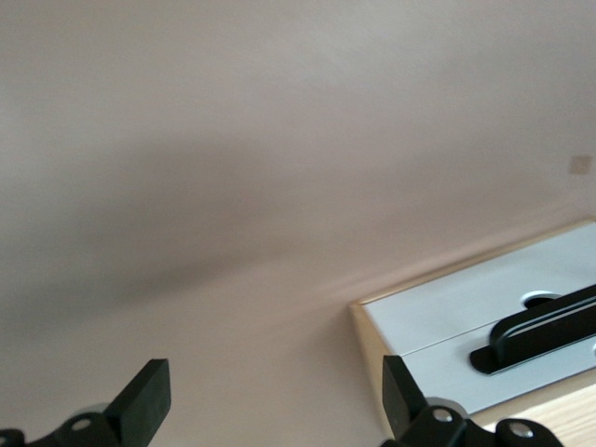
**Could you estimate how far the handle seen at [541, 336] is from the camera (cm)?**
Maybe 30.9 centimetres.

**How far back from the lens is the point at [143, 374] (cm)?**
13.4 centimetres from the camera.

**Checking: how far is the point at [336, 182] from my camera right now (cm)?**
The depth is 39.1 centimetres.

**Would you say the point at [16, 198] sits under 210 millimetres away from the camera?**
nope

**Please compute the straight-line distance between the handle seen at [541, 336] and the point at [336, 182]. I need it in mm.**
Around 236 millimetres, point to point.

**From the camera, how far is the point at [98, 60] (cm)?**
Roughly 31.3 centimetres.

